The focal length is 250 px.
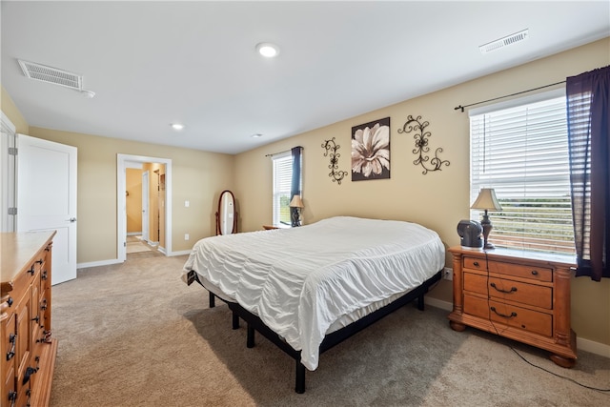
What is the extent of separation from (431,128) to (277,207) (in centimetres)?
310

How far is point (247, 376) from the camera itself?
5.46ft

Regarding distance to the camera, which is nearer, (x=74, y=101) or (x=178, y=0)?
(x=178, y=0)

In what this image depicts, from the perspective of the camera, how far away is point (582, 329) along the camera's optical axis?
1979 mm

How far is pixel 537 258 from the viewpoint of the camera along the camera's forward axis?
1.88 metres

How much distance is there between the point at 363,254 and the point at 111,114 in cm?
379

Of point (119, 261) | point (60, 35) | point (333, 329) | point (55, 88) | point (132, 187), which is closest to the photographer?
point (333, 329)

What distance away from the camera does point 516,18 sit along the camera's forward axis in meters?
1.69

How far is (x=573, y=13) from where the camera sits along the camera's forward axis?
1654 millimetres

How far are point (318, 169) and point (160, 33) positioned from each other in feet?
8.81

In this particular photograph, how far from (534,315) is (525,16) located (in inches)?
83.3

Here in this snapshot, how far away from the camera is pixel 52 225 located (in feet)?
11.7

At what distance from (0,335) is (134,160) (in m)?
4.88

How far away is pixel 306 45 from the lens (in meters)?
1.93

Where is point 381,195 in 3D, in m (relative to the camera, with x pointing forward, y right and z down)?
(3.24, 0.99, -0.10)

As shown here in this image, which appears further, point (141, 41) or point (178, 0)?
point (141, 41)

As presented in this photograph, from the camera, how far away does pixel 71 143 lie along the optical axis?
13.8 ft

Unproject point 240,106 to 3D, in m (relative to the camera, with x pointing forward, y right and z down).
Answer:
(3.15, -0.81, -1.22)

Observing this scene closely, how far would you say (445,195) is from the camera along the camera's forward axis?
2.69 meters

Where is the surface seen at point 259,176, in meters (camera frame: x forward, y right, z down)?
(5.41, -0.98, -0.58)

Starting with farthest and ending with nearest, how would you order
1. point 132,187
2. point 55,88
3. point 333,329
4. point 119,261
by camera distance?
point 132,187
point 119,261
point 55,88
point 333,329

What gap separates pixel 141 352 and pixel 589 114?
383 centimetres

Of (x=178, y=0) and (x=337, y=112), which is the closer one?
(x=178, y=0)
